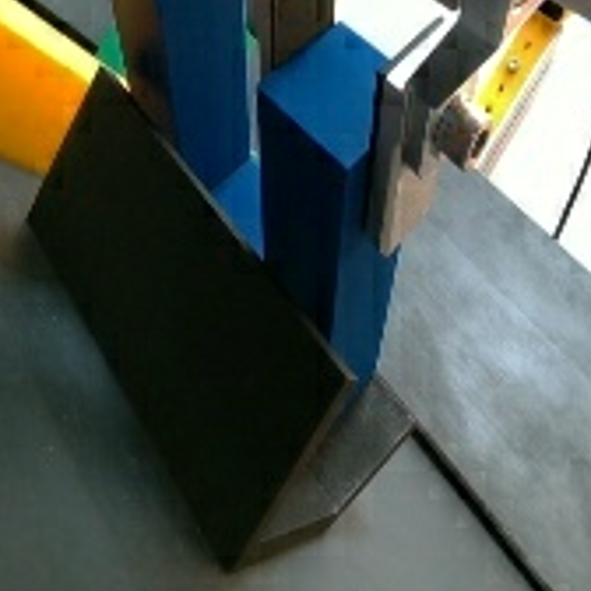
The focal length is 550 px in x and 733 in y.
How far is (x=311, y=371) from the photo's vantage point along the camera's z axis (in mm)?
135

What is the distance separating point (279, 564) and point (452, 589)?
0.108 metres

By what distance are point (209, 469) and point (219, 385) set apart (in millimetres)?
17

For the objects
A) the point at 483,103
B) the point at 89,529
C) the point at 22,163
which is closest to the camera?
the point at 89,529

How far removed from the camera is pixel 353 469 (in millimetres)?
194

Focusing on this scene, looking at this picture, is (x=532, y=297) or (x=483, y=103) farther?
(x=483, y=103)

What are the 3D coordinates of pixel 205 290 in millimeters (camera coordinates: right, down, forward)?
(-25, -1, 152)

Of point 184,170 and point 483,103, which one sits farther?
point 483,103

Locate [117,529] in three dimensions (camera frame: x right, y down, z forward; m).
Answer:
(-0.039, 0.039, 0.123)

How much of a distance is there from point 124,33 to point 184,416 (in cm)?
8.9

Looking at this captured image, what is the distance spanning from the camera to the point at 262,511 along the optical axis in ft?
0.449

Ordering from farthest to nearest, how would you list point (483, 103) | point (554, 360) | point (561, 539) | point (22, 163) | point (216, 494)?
point (483, 103), point (554, 360), point (561, 539), point (22, 163), point (216, 494)

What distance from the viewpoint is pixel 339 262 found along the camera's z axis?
0.440ft

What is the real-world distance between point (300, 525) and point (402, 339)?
0.779 ft

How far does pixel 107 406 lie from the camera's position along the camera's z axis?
0.496 ft

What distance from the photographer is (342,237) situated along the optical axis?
12.9cm

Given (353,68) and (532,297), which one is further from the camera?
(532,297)

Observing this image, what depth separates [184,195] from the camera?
15.9 centimetres

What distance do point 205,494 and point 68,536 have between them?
0.040m

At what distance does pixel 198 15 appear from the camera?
15.8cm

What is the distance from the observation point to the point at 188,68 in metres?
0.164

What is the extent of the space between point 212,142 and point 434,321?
25.2cm

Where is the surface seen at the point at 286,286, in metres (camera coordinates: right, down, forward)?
(-0.002, -0.002, 0.157)
